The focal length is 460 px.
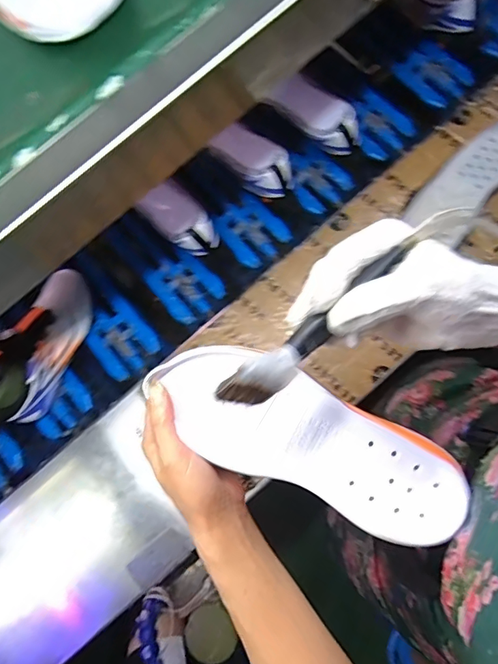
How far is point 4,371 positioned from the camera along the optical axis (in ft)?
2.142

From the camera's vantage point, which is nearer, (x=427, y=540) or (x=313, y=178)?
(x=427, y=540)

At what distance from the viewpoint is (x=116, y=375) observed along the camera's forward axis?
0.736 meters

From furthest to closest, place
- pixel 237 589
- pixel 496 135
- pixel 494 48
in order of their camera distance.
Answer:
pixel 494 48 → pixel 496 135 → pixel 237 589

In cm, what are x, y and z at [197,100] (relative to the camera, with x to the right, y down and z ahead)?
(-8.3, -37.2, 74.4)

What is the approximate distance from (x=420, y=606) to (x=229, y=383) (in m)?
0.298

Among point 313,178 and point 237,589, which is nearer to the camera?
point 237,589

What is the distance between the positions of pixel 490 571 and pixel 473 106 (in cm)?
67.4

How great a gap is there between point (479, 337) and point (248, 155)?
484 mm

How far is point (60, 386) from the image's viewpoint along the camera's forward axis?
2.406 feet

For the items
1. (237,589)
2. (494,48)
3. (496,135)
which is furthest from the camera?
(494,48)

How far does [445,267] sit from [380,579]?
14.36 inches

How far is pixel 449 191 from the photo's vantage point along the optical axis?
0.673 meters

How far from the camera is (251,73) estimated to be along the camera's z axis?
2.305 ft

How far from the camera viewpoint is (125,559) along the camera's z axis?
2.158 feet

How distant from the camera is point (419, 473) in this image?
1.198 feet

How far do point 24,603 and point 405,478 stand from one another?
591 millimetres

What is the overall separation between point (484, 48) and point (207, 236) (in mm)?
542

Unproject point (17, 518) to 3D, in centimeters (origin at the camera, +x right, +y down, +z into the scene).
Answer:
(-33.2, 26.8, 67.4)

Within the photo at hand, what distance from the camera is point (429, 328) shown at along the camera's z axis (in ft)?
1.024

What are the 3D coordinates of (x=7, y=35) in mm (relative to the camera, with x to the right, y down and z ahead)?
(-192, -236, 372)

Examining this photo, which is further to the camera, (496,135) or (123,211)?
(123,211)

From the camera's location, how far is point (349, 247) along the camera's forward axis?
1.022 ft
